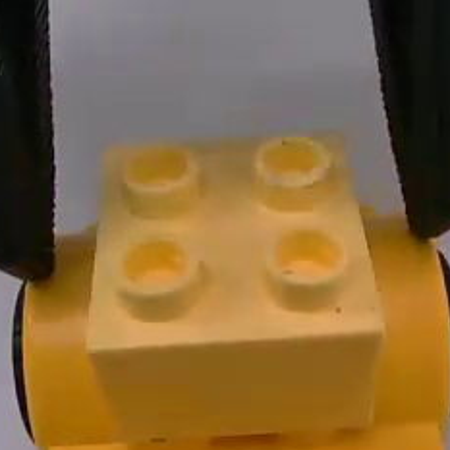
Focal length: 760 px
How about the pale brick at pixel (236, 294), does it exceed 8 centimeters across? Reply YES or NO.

NO

